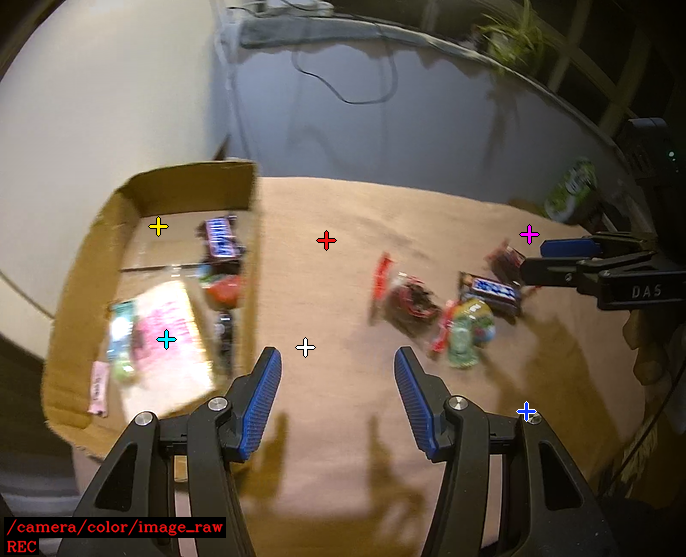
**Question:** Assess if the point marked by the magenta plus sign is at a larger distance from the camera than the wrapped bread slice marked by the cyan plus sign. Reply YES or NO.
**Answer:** YES

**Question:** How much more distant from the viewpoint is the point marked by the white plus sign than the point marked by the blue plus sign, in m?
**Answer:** 0.142

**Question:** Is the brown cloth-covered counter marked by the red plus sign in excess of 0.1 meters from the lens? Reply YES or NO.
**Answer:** YES

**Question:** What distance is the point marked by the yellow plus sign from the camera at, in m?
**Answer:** 0.244

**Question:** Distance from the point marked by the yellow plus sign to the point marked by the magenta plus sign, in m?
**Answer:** 0.497

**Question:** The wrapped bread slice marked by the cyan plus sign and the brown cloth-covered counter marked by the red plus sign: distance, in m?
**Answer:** 0.173

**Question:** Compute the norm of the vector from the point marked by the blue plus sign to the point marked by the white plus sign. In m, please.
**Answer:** 0.167

